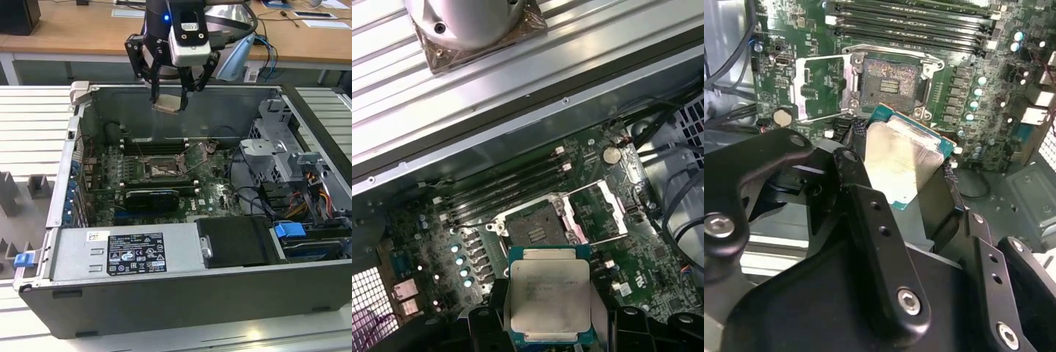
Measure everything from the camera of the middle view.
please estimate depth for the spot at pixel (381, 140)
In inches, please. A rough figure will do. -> In this image, the depth of the spot at pixel (381, 140) is roughly 15in.
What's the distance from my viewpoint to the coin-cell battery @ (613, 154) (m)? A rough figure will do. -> The distance between the lens and the coin-cell battery @ (613, 154) is 0.33m.
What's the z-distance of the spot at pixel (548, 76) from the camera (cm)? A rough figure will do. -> The camera sees the spot at pixel (548, 76) at a depth of 37cm.
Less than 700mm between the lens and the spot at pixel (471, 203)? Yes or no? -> yes
